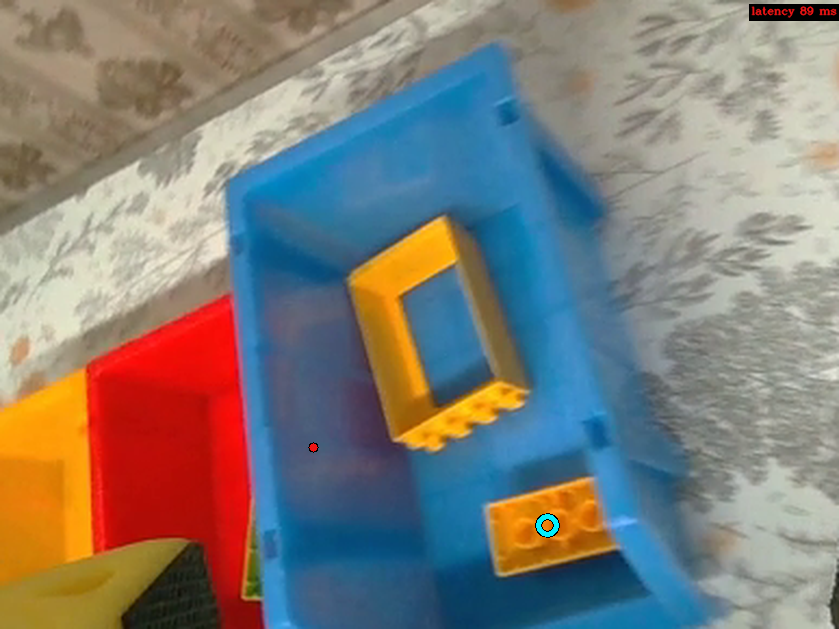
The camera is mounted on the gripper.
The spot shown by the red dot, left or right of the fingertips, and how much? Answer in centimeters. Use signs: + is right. -9
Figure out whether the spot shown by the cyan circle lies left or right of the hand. right
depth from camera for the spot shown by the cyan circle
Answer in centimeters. 38
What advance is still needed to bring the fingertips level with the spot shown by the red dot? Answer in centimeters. 23
